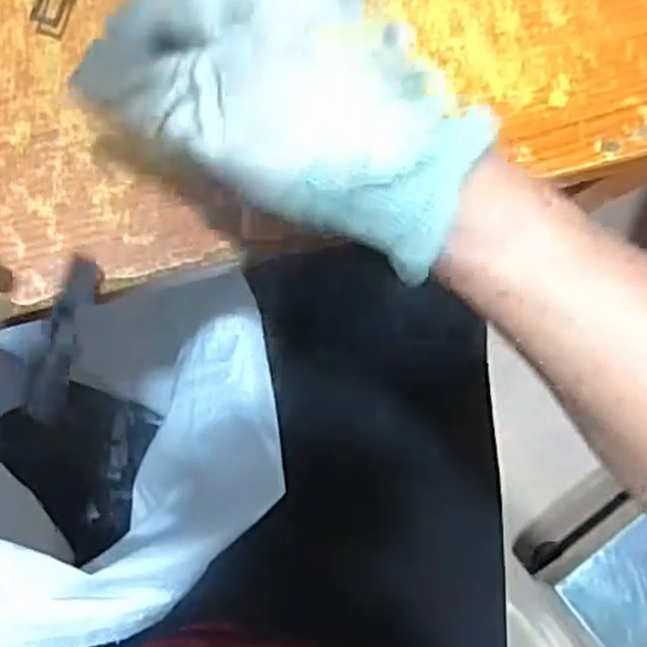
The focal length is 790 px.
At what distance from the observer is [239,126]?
0.824 ft

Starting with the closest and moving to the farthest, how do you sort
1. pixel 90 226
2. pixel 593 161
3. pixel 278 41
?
pixel 278 41
pixel 90 226
pixel 593 161

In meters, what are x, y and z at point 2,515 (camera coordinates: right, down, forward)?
(-0.243, 0.146, 0.556)

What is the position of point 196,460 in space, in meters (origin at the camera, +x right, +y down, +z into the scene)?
(-0.079, 0.085, 0.474)

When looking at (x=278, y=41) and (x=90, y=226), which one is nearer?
(x=278, y=41)

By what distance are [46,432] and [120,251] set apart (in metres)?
0.531

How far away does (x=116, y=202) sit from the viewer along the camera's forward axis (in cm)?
33.1

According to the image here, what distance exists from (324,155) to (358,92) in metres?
0.021

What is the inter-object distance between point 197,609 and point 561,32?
0.335 metres

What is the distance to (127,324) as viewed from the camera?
2.360 feet

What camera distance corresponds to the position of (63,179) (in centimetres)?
32.8

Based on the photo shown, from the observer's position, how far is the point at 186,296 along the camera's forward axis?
2.360 feet

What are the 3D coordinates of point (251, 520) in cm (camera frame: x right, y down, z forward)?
(-4.1, 11.1, 43.4)

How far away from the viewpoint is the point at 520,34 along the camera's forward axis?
0.385 meters

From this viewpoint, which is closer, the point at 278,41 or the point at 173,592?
the point at 278,41

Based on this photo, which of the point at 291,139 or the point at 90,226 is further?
the point at 90,226

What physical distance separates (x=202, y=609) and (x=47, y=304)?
0.200 metres

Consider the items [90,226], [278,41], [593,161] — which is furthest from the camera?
[593,161]

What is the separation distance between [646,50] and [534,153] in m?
0.073

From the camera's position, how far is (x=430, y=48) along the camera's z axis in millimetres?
374

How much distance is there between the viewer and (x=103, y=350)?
2.347 feet

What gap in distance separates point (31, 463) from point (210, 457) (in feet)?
1.342

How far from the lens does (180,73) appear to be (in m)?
0.253
